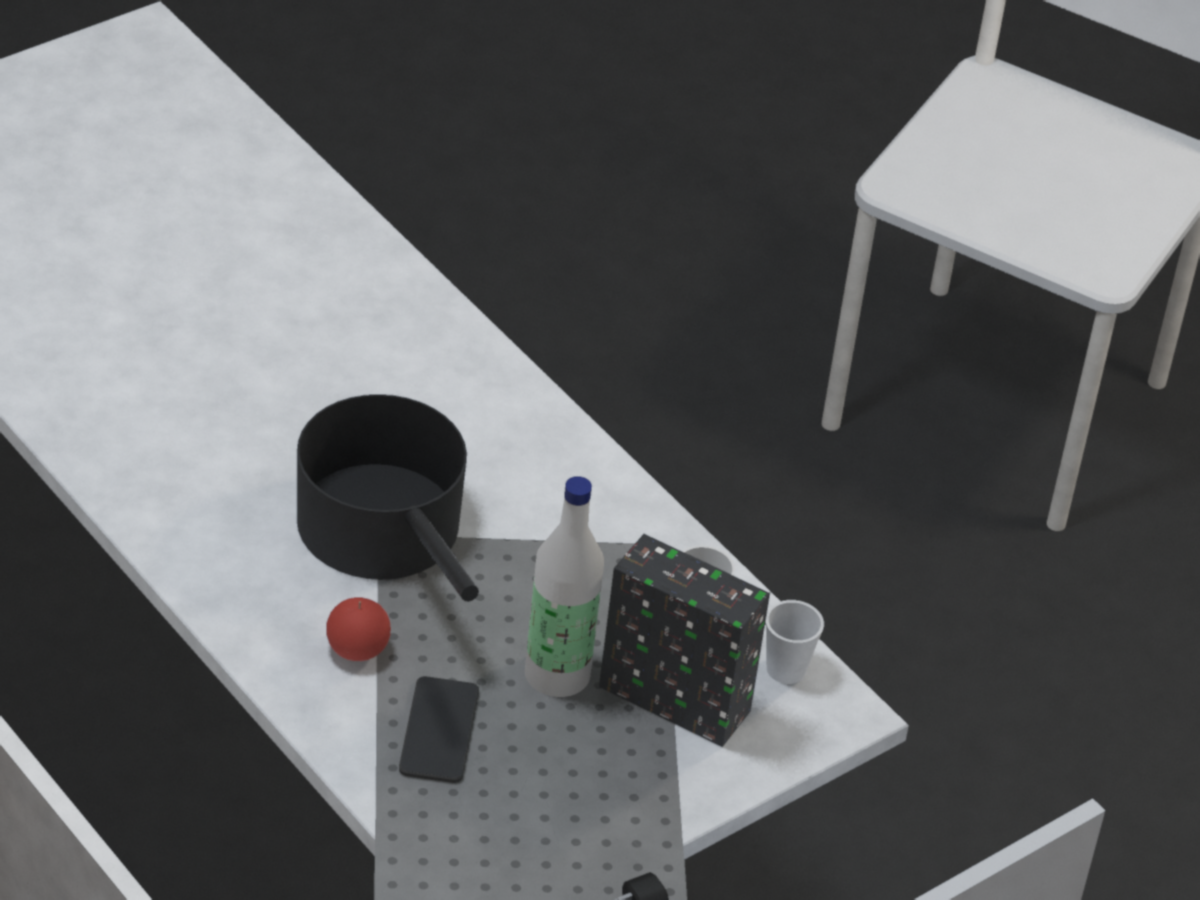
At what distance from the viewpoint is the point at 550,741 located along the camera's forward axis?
164.85 inches

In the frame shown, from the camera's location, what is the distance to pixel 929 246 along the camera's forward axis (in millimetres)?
5973

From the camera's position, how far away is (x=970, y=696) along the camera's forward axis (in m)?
5.259

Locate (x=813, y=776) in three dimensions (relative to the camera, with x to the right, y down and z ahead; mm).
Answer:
(241, 369, 4186)

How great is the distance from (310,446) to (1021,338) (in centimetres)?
176.1

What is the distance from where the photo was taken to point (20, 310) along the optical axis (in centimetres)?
463.6

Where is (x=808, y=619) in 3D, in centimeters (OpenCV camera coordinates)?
(24.0, 19.5, 427.3)

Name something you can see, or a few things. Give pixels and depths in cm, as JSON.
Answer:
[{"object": "cup", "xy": [791, 639], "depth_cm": 429.9}, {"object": "phone", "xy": [439, 729], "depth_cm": 417.5}]

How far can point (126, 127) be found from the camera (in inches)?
193.46

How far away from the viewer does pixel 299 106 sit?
6.096 metres

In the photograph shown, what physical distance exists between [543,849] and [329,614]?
38.8cm

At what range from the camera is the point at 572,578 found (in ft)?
13.478

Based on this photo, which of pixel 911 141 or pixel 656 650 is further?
pixel 911 141

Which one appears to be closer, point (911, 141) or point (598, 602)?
point (598, 602)

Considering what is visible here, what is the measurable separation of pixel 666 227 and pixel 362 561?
5.702 feet

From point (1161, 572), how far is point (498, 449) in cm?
135.6

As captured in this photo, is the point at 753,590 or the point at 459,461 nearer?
the point at 753,590

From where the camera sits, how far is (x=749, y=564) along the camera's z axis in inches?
213.12
